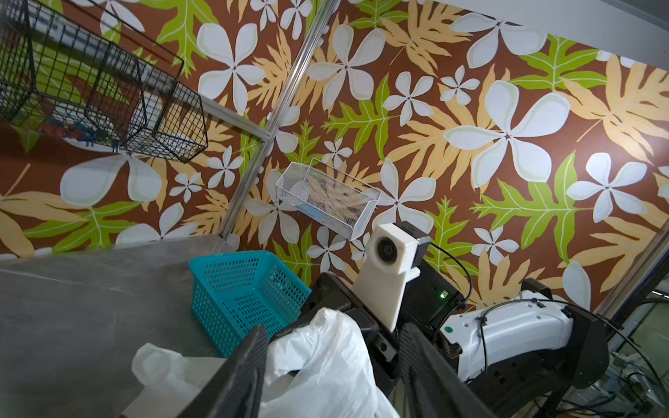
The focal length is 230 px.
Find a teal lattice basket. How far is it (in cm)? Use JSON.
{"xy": [249, 292], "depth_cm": 66.4}
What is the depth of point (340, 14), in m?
0.781
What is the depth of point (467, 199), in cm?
63.4
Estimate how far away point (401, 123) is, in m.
0.697
